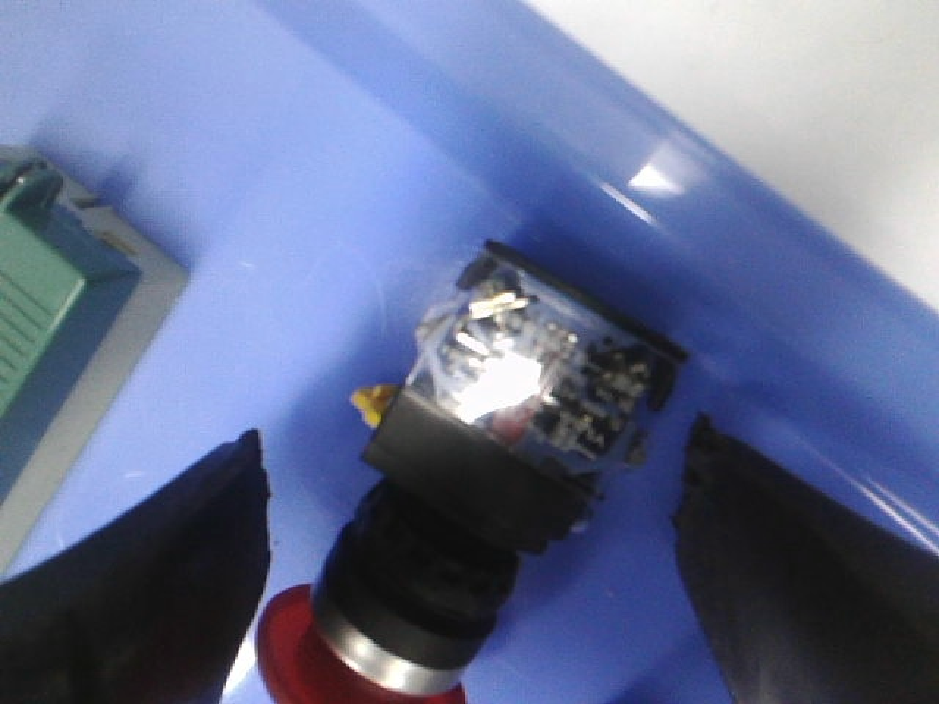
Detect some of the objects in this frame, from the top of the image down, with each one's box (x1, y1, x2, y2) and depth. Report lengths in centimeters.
blue plastic bin: [0, 0, 939, 704], 14.0 cm
green and gray box: [0, 148, 185, 569], 12.1 cm

